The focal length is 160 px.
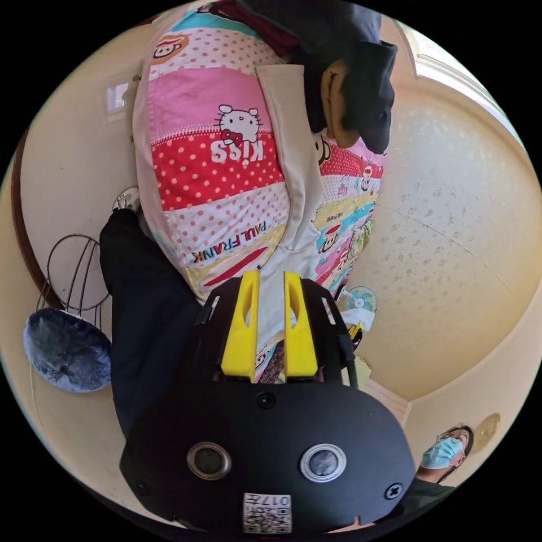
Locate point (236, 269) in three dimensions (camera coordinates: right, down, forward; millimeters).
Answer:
(-76, -15, 331)

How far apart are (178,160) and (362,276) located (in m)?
1.903

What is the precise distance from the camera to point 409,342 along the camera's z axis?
1.510 meters

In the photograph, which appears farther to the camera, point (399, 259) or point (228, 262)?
point (399, 259)

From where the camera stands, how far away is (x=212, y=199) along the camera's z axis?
0.709 ft

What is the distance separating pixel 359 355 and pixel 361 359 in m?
0.090

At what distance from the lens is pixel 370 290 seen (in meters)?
1.496

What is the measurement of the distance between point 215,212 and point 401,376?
3128mm

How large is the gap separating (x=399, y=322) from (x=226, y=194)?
2.192 metres

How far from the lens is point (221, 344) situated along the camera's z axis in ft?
0.231

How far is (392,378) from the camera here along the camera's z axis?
1879 millimetres

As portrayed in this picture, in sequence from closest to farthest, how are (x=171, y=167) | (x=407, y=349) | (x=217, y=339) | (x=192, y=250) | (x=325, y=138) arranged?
(x=217, y=339) < (x=171, y=167) < (x=192, y=250) < (x=325, y=138) < (x=407, y=349)

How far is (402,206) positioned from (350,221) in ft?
2.488

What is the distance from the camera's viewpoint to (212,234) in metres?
0.252

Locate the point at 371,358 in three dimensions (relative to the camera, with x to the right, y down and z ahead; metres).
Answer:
(1.587, 1.313, 2.053)

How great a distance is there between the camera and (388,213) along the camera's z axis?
1174 millimetres

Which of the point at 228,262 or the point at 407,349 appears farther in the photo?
the point at 407,349

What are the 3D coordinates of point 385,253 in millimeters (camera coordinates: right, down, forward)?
(1144, -232, 1359)

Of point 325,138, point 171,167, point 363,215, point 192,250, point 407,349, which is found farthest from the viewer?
point 407,349

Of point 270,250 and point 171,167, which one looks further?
point 270,250

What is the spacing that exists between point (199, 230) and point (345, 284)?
1.859 m

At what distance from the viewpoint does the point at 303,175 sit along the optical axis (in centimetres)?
32.0

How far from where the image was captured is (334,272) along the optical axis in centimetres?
111.7
